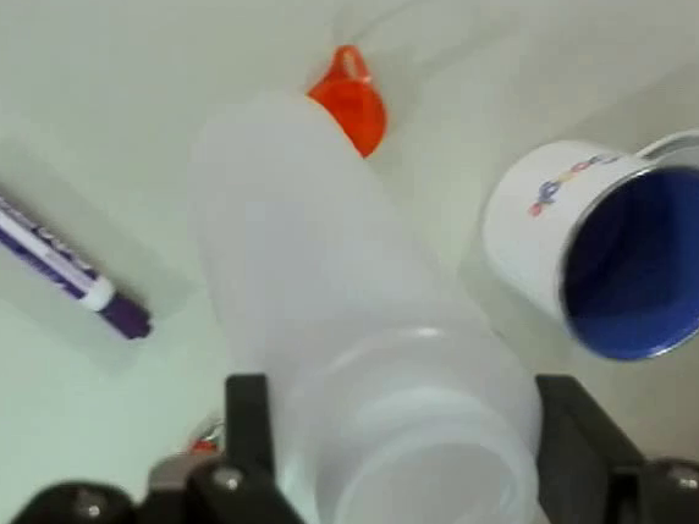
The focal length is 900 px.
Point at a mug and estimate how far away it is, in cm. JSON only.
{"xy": [614, 238], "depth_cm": 47.9}
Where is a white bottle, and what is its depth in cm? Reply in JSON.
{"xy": [402, 391], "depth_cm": 14.1}
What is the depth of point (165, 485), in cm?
13.4
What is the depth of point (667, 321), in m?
0.436
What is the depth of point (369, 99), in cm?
41.4
